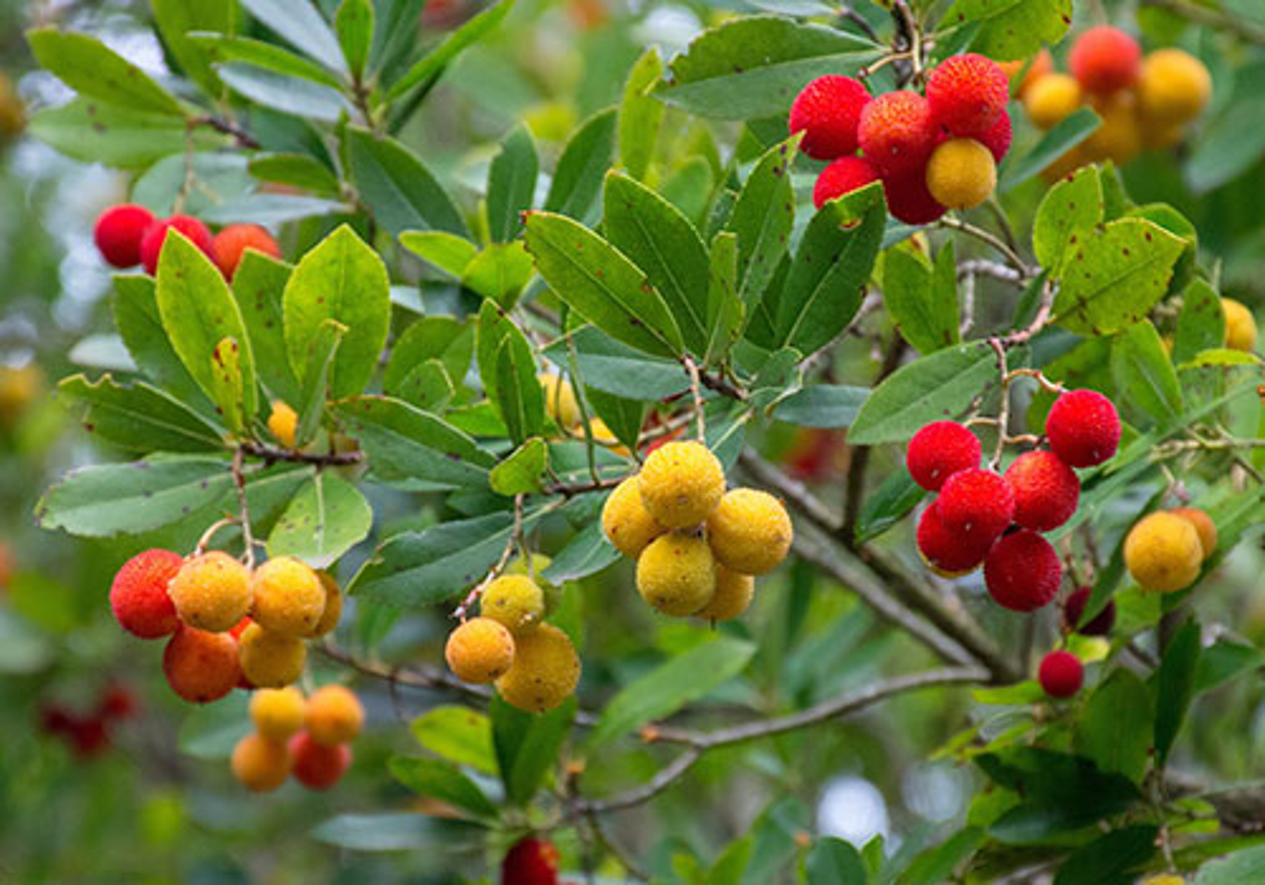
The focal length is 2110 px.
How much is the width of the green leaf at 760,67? 25 millimetres or so.
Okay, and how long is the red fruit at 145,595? It measures roughly 21 millimetres.
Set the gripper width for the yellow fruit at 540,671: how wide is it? 21 millimetres or so.
